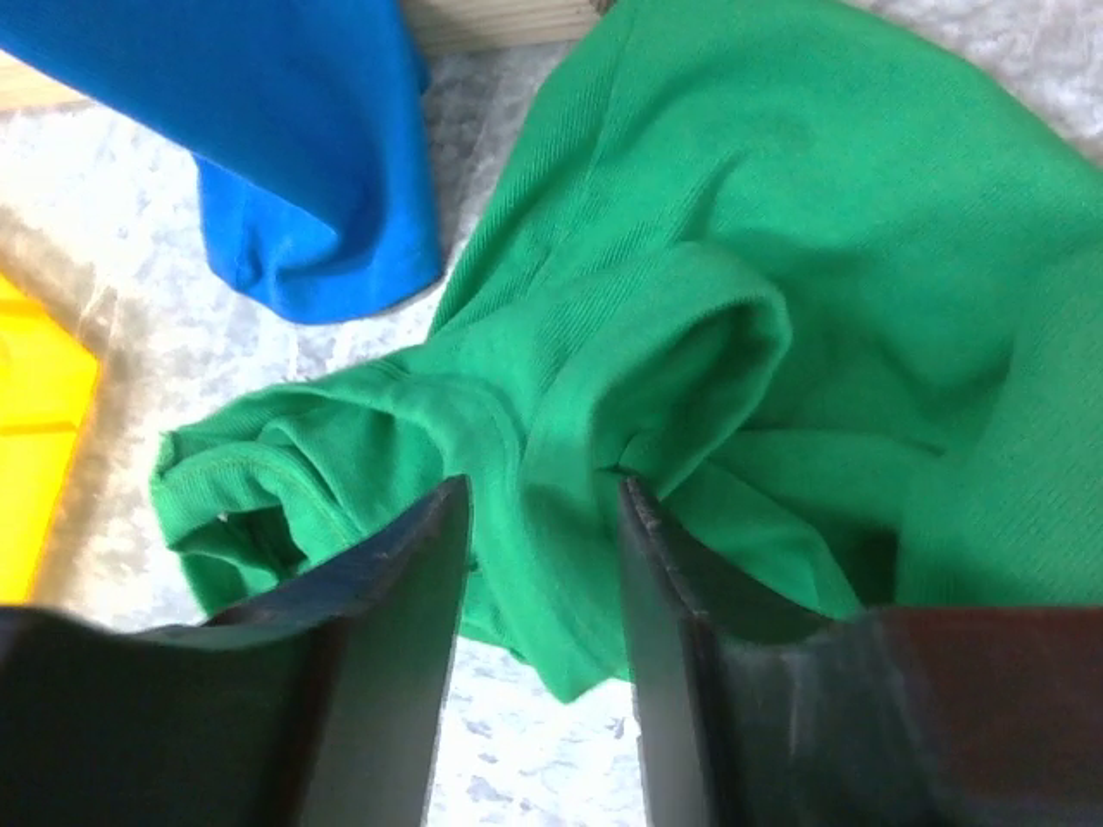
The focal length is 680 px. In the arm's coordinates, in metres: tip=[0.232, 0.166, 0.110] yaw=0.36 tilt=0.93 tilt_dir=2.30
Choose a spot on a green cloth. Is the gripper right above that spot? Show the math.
Green cloth: pixel (883, 409)
Where the gripper would land: (576, 483)
Error right in the image ≈ 0.065 m
Error up in the image ≈ 0.017 m
Image right, in the arm's axes = (cos(yaw), sin(yaw)) = (cos(0.36), sin(0.36)) = (0.936, 0.352)
Image up, in the arm's axes = (-sin(yaw), cos(yaw)) = (-0.352, 0.936)
Move = error right · image right + error up · image up = 0.065 · (0.936, 0.352) + 0.017 · (-0.352, 0.936) = (0.055, 0.039) m
Goal = tip + move = (0.232, 0.166) + (0.055, 0.039) = (0.287, 0.205) m
Length of the move = √(0.055² + 0.039²) = 0.067 m
Lined up (within 0.02 m)? 0.067 ≥ 0.02, so no
